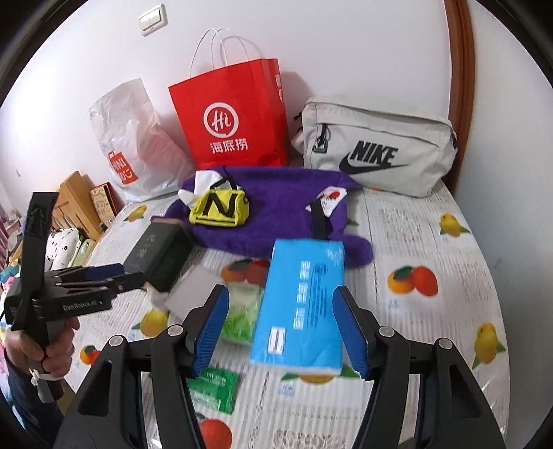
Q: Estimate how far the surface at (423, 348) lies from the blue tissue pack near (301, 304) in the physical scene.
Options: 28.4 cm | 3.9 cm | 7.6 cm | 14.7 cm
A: 14.7 cm
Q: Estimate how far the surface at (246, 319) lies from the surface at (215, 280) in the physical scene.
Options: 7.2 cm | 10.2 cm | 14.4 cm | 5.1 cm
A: 7.2 cm
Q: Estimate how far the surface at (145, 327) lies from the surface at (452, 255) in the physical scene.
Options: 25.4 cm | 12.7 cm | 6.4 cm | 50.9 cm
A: 50.9 cm
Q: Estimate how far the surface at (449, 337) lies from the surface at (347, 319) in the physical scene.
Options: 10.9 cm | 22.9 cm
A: 22.9 cm
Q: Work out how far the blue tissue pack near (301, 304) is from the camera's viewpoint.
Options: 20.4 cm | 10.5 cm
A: 20.4 cm
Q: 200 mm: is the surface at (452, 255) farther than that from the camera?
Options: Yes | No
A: Yes
